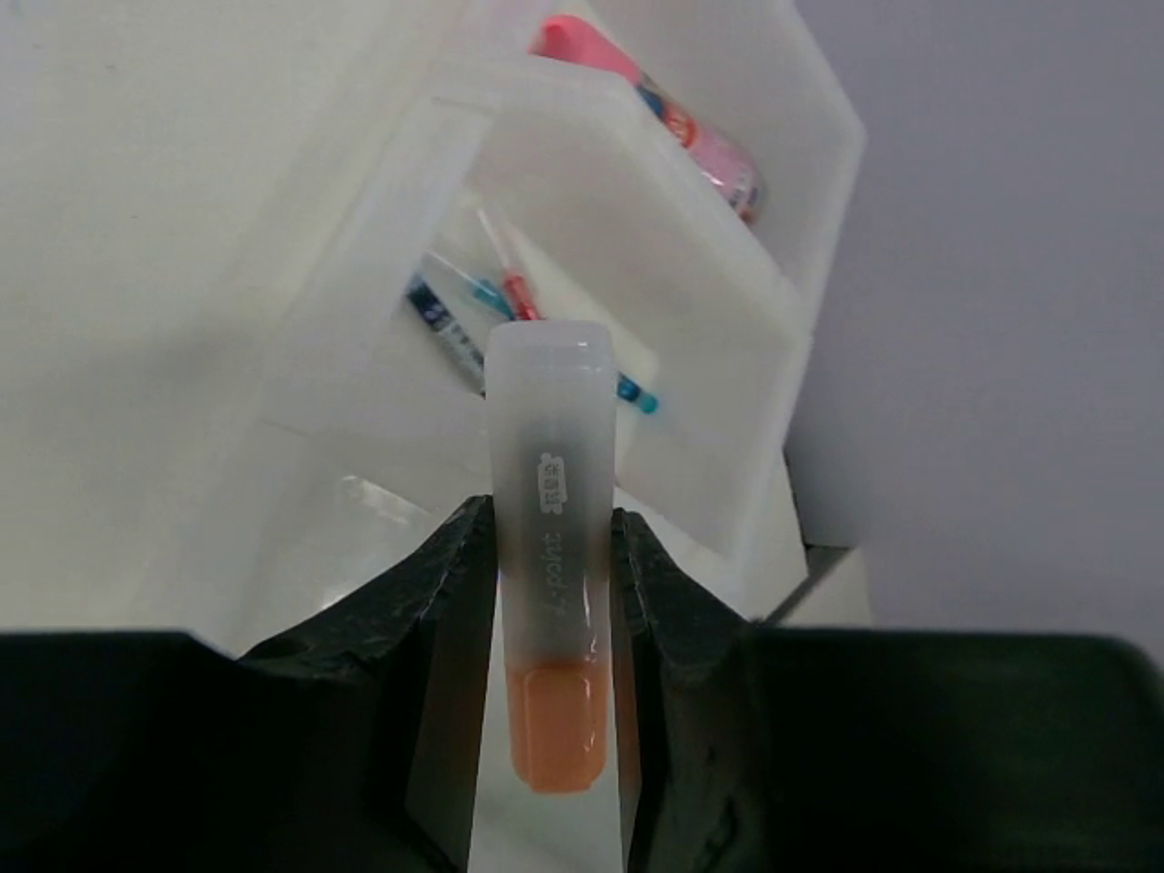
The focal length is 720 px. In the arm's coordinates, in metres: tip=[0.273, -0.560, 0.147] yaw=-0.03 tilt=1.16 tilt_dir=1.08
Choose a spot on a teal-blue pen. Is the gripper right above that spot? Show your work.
Teal-blue pen: at (486, 291)
Where the gripper would land: (553, 523)
Gap right in the image ≈ 0.065 m, after correcting for the viewing angle (in raw pixels, the point is left of the landing spot)
Gap up in the image ≈ 0.086 m
Image right, in the arm's axes = (cos(yaw), sin(yaw)) = (cos(-0.03), sin(-0.03)) = (1.000, -0.030)
Image up, in the arm's axes = (-sin(yaw), cos(yaw)) = (0.030, 1.000)
Move = gap right * image right + gap up * image up = 0.065 * (1.000, -0.030) + 0.086 * (0.030, 1.000) = (0.068, 0.084) m
New position = tip + move = (0.273, -0.560) + (0.068, 0.084) = (0.341, -0.476) m
Length of the move = sqrt(0.068^2 + 0.084^2) = 0.108 m
Lined up (within 0.02 m)? 0.108 >= 0.02, so no
